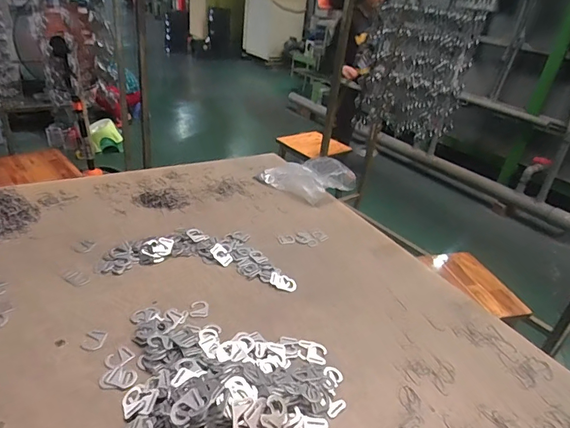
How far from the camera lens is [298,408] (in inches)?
23.24

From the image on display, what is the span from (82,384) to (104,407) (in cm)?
6.1

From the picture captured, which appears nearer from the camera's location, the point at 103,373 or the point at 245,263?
the point at 103,373

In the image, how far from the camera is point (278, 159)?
1.440 metres

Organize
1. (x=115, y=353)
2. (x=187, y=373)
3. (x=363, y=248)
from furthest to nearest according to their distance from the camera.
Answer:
(x=363, y=248) > (x=115, y=353) > (x=187, y=373)

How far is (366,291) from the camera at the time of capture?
2.887 ft

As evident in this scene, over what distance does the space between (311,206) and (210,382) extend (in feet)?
2.359

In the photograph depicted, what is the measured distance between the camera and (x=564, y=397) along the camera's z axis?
0.704 meters

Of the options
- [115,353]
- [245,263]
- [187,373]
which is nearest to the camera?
[187,373]

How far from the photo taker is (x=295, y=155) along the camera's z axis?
7.010 ft

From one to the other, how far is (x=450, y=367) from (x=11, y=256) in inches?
36.25

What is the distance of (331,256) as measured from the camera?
3.284 ft

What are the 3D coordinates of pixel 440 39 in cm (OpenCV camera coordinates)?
(59.4, -66.6, 153.6)

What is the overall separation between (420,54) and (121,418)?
159.9 cm

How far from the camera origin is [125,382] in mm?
641

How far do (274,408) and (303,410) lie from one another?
6.1 centimetres

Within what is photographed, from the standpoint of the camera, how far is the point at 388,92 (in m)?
1.822

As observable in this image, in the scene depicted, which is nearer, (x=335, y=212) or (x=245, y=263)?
(x=245, y=263)

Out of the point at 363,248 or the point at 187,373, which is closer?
the point at 187,373

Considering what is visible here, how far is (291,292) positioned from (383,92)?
129.9 centimetres

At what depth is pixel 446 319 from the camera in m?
0.845

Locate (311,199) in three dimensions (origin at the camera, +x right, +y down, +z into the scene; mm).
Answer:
(82, -44, 1210)

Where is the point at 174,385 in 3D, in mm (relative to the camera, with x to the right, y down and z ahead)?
(-160, 247, 582)
